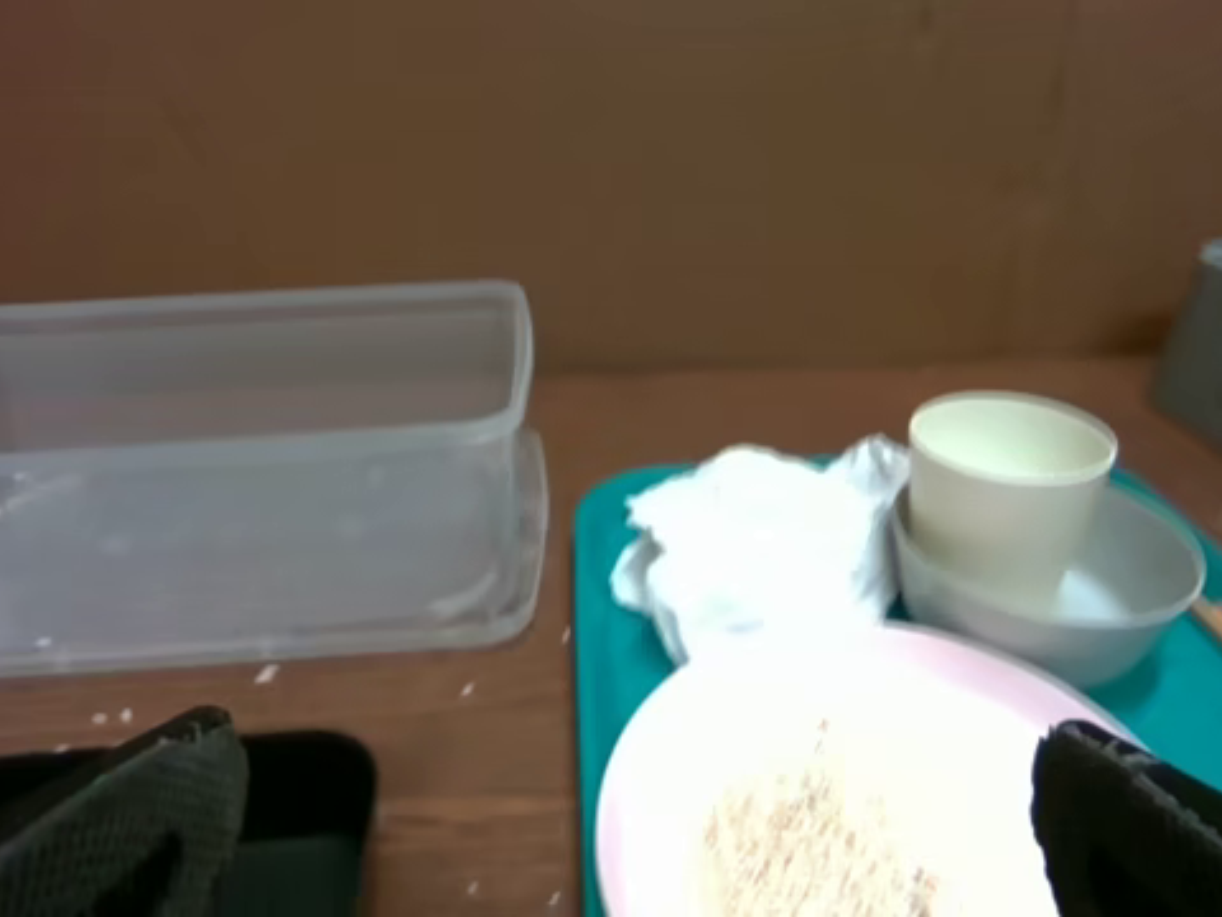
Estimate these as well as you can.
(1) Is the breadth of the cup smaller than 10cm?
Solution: Yes.
